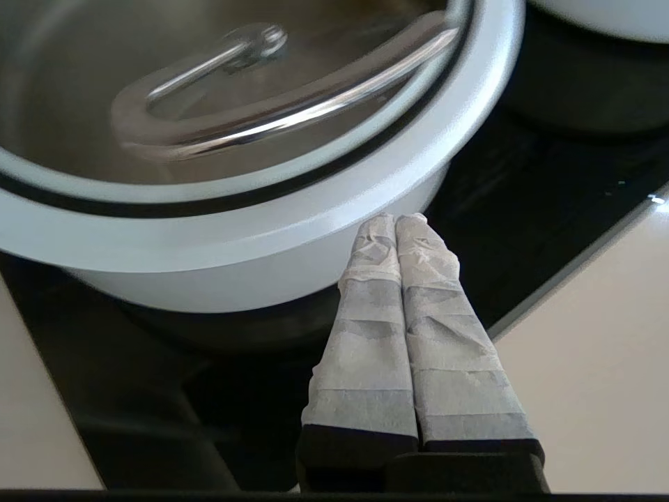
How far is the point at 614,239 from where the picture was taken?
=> Approximately 12.1 in.
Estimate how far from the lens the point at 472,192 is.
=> Approximately 12.7 in.
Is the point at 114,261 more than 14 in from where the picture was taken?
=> No.
